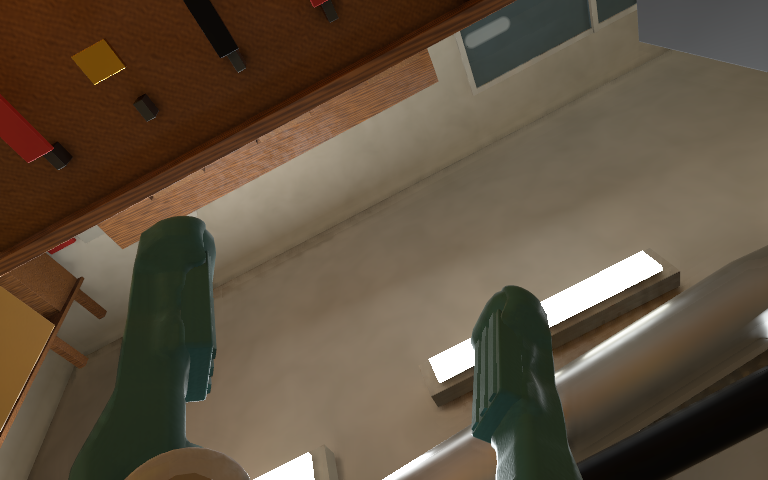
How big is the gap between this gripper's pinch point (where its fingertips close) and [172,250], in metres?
0.047

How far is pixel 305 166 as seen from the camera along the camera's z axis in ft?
13.851

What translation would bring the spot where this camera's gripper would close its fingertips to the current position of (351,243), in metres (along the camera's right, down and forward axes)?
(-0.307, 0.022, 4.171)

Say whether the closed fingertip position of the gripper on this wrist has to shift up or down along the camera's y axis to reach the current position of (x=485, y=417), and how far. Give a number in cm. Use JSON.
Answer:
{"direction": "down", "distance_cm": 2.6}

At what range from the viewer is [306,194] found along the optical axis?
4381mm

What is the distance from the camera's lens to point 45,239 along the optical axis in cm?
143.7

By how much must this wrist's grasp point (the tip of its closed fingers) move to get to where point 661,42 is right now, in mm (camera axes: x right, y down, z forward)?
(400, -291, 503)

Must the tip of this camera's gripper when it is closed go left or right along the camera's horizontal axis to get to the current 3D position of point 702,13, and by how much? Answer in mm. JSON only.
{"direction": "right", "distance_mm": 397}

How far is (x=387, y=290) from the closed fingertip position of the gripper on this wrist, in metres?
3.509

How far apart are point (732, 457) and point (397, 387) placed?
1.729m

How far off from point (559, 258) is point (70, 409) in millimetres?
4555

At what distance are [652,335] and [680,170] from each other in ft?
6.006

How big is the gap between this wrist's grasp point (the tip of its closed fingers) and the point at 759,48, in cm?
61.2

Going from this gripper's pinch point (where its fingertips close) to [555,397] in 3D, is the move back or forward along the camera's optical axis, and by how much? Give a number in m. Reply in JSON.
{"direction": "back", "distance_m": 0.026}

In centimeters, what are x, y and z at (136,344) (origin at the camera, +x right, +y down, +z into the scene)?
(-4.3, 1.8, 7.6)

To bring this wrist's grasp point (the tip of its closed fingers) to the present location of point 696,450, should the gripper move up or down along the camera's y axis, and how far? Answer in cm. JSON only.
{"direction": "down", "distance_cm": 76.8}

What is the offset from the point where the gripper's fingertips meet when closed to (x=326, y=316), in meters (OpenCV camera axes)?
(-0.469, 0.623, 3.553)

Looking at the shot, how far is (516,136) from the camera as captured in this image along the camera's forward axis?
449.7 cm

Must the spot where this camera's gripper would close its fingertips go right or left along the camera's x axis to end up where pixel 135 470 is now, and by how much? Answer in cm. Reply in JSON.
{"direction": "left", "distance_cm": 2.4}

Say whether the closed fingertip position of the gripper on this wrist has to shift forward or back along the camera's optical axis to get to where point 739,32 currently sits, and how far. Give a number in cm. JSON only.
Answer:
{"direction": "forward", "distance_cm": 38.6}
